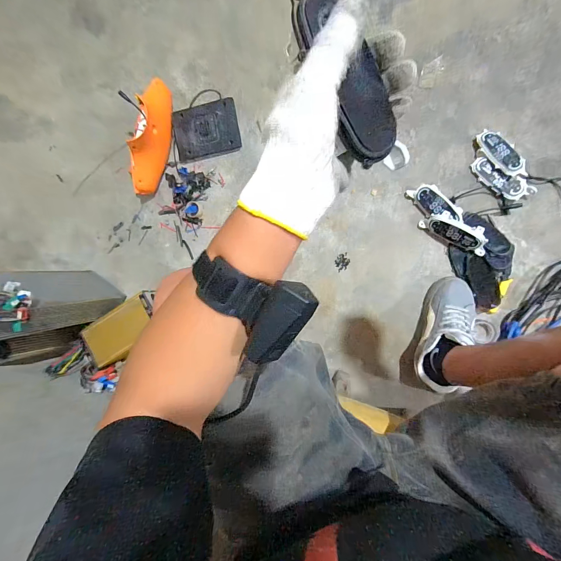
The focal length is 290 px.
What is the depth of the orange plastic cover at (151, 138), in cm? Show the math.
Edges: (152, 80), (149, 196)
Actual size: about 30.7 cm
Size in the image = sqrt((152 - 149)^2 + (196 - 80)^2) = 116 px
Distance from the camera = focal length * actual size / size in the image = 290 * 30.7 / 116 = 76.8 cm
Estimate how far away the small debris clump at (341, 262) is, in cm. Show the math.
Edges: (342, 253), (342, 271)
Actual size: about 4.6 cm
Size in the image = 271 - 253 = 18 px
Distance from the camera = focal length * actual size / size in the image = 290 * 4.6 / 18 = 74.1 cm
